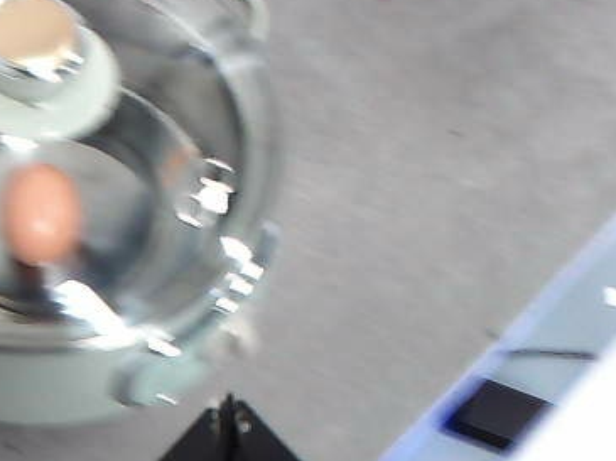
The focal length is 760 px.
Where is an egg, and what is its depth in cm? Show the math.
Pixel: (41, 203)
Opposite edges: (41, 164), (41, 264)
Span in the image = 264 - 164 = 100 px
Physical span ≈ 5.6 cm
Distance from the camera = focal length × physical span / span in the image = 760 × 5.6 / 100 = 42.6 cm
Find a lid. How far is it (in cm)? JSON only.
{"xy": [22, 93], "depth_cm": 32.3}
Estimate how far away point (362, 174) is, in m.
0.564
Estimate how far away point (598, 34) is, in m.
0.668
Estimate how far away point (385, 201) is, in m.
0.559
